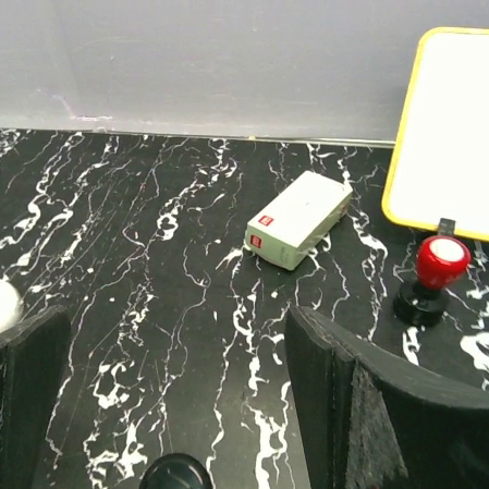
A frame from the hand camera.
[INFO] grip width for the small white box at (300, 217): 0.060m.
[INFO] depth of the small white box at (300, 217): 0.416m.
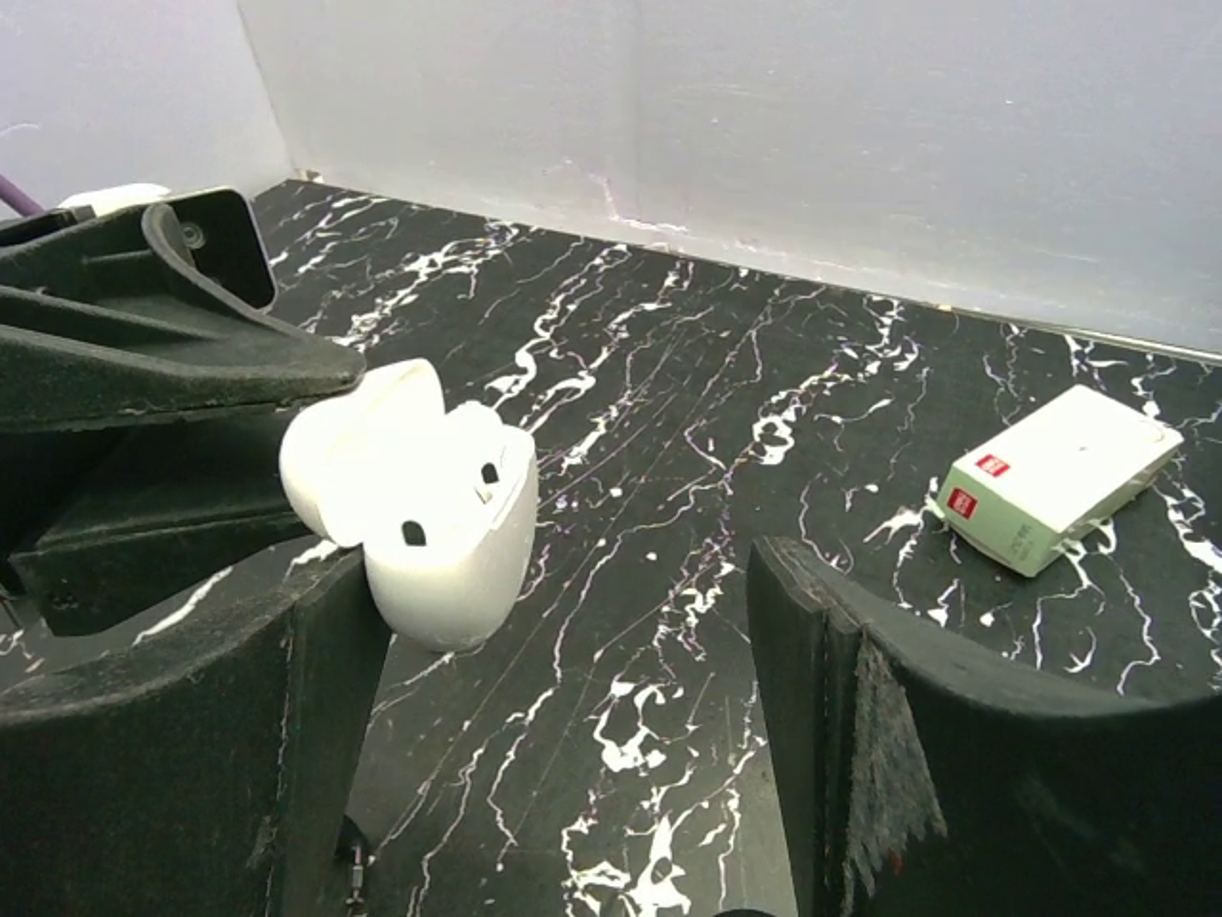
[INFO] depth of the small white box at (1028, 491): 0.340m.
